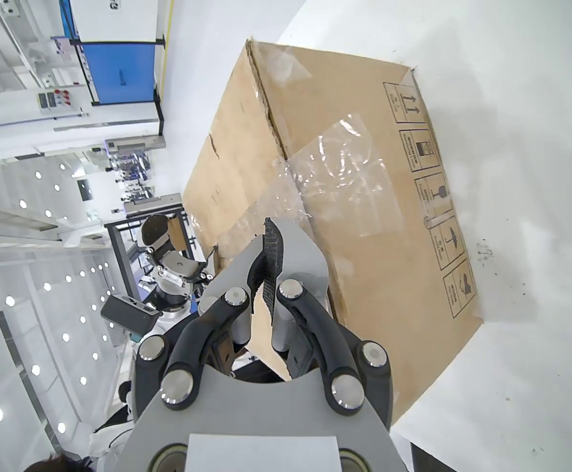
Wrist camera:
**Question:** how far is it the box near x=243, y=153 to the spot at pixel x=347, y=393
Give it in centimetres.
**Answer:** 14.8

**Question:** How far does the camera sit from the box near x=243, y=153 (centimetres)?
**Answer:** 16.0

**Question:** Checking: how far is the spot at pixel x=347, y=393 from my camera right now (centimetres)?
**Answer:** 6.0

